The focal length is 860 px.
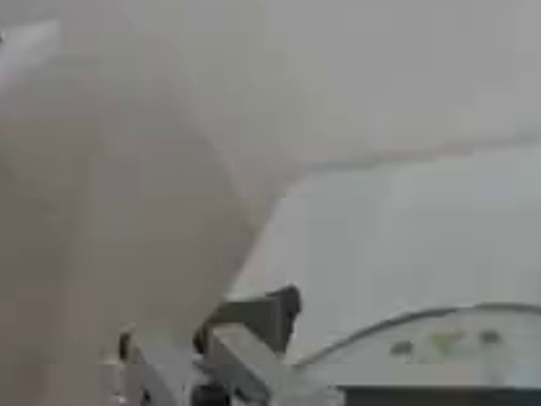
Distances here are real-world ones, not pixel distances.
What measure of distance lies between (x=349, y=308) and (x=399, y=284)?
0.04m

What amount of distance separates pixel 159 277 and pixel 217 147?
18.2 cm

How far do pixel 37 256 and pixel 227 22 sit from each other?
14.85 inches

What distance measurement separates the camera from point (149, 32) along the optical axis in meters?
0.84

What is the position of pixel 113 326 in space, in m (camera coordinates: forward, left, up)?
(1.043, 0.170, -0.136)

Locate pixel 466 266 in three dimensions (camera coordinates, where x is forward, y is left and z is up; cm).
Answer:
(61.5, -14.3, -4.6)

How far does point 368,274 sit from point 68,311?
501 millimetres

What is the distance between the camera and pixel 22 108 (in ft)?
3.06

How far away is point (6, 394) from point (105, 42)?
0.50 meters

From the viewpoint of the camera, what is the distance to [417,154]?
802 mm

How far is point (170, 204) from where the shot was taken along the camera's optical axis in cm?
93.1

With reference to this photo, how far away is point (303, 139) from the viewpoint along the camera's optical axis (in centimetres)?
84.0

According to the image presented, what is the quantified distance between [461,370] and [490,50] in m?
0.33

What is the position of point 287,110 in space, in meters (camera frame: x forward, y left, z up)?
(0.831, -0.019, 0.089)

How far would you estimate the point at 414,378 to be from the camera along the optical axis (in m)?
0.52

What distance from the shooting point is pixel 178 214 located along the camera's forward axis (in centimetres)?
93.4

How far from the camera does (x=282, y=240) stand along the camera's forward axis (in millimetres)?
741

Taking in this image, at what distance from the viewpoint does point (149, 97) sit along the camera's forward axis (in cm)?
87.5
